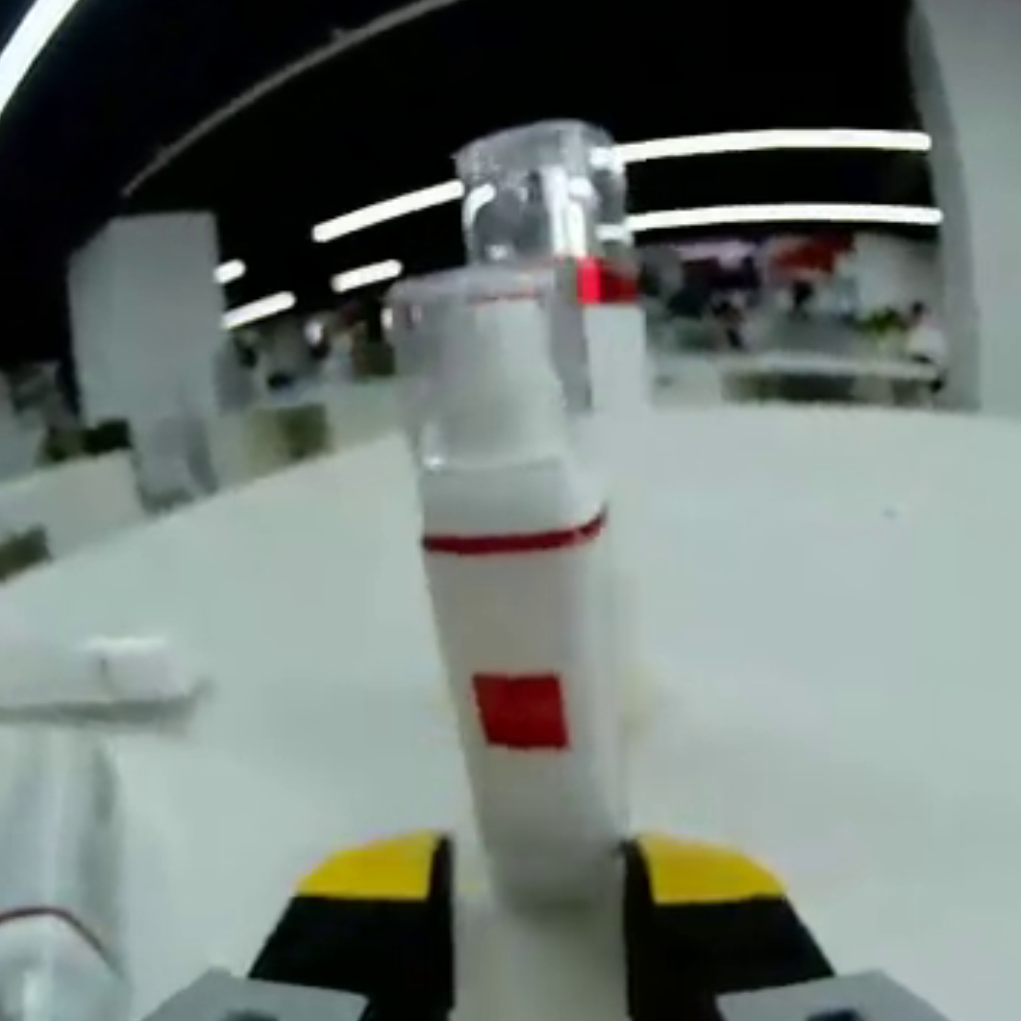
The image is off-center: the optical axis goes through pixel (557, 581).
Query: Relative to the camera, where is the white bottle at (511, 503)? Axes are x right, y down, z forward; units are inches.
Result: (-0.2, -0.4, 3.3)
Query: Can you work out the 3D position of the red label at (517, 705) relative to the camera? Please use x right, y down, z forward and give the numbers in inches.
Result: (-0.2, 0.8, 3.8)
